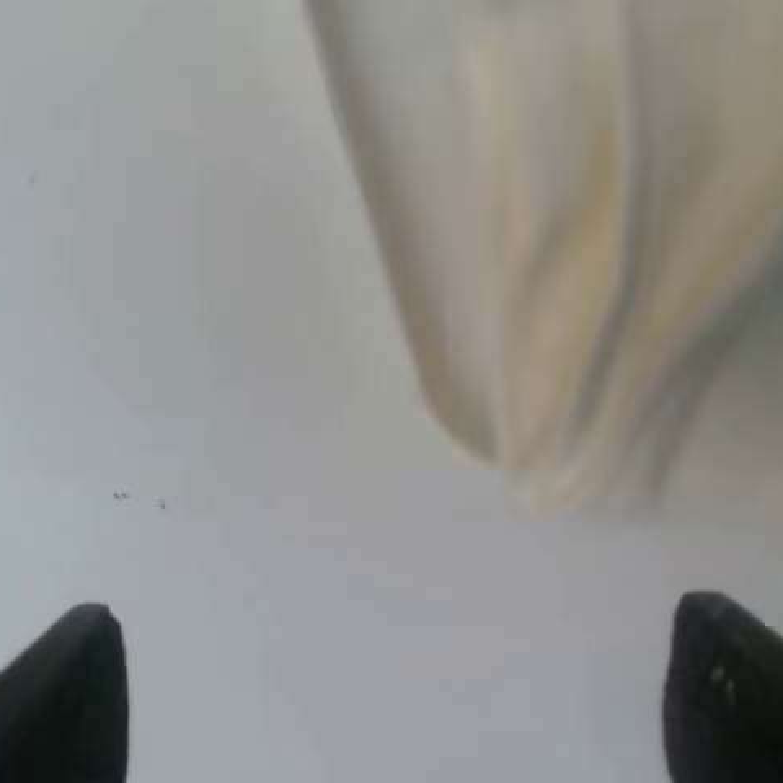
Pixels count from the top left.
how far sideways is the blurred cream towel @ column 592, row 245 from the tool tip
Give it in cm. A rough figure will do. Positive means left.
-5

What is the depth gap between the gripper fingertips and the blurred cream towel @ column 592, row 245, along the approach direction only? Give it in cm. A rough figure will do.
11

In the image, to point at the blurred cream towel @ column 592, row 245, up or down for the end effector?
up

